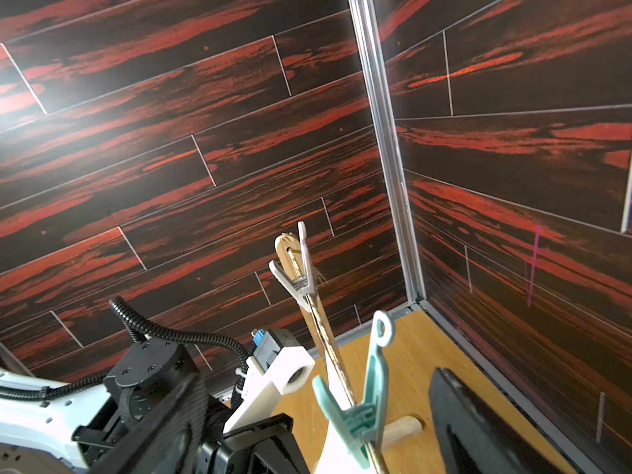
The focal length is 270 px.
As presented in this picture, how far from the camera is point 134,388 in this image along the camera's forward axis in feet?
0.755

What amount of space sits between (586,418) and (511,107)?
439 millimetres

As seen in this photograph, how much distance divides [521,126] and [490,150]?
58 mm

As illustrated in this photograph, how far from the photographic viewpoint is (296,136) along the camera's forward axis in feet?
2.058

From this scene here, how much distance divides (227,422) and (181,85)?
22.66 inches

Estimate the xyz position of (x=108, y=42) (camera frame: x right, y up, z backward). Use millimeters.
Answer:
(-395, 345, -495)

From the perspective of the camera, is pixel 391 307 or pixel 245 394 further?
pixel 391 307

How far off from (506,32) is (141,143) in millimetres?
644

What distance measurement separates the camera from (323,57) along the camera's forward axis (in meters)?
0.586

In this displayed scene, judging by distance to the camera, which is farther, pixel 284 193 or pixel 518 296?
pixel 284 193

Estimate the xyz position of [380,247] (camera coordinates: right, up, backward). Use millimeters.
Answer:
(190, -30, -783)

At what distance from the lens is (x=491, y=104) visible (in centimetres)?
35.2

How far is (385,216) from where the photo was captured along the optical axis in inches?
29.63

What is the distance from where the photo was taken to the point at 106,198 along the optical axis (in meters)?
0.579

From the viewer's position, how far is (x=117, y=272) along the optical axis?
636 millimetres

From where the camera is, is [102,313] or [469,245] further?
[102,313]

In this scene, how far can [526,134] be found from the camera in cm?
32.0

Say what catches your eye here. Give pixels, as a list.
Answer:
- small pale teal plastic clothespin (362, 421)
